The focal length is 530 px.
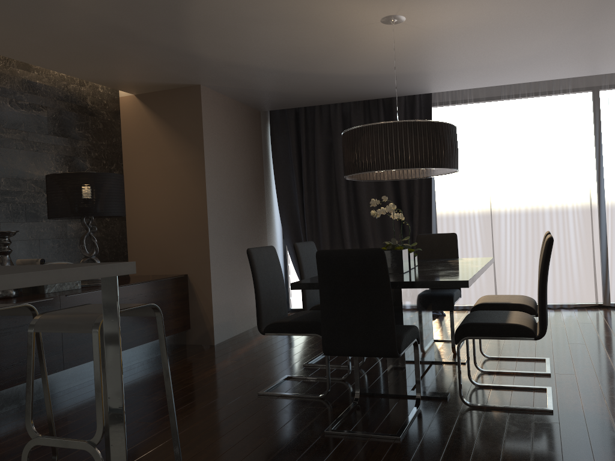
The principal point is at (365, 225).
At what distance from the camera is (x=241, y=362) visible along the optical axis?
4350 mm

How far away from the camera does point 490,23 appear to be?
12.7ft

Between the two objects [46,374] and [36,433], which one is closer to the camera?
[36,433]

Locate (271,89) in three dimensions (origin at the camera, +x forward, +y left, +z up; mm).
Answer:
(5357, 950, 1381)

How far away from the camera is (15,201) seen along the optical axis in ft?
13.9

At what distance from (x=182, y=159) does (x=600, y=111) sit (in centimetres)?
454

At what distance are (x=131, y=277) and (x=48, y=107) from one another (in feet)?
5.56

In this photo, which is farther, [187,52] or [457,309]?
[457,309]

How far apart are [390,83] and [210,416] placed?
3628 mm

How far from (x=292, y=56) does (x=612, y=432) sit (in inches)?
138

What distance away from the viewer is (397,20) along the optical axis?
3.69 m

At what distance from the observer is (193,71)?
462 cm

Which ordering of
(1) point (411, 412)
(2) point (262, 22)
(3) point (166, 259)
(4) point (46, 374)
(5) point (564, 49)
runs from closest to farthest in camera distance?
(4) point (46, 374)
(1) point (411, 412)
(2) point (262, 22)
(5) point (564, 49)
(3) point (166, 259)

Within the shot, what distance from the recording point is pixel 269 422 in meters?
2.96

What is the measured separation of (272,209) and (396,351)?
13.7 ft

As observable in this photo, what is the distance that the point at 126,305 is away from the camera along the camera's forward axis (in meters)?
2.18

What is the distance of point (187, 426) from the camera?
2971 mm

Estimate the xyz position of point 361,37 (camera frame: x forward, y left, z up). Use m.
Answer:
(4.01, 0.03, 1.43)

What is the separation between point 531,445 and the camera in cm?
250

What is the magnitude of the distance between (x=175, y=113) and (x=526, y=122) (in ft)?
12.5

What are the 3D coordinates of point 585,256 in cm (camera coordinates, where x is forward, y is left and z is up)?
(598, -249, -35)

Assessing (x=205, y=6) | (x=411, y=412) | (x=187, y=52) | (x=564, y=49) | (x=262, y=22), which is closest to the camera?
(x=411, y=412)

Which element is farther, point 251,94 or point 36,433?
point 251,94
